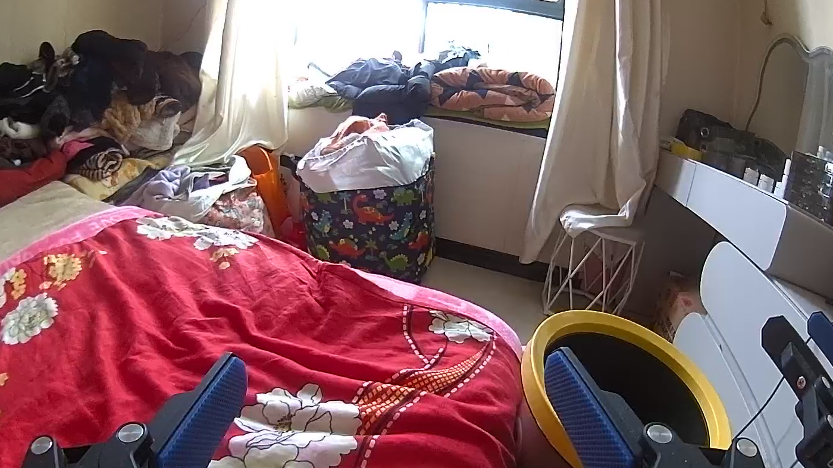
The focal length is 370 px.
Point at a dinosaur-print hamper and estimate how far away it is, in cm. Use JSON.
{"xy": [376, 229], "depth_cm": 130.6}
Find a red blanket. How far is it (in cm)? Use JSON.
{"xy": [366, 457], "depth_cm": 24.8}
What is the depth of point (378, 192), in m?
1.239
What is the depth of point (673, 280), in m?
1.073
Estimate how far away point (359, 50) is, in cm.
204.0
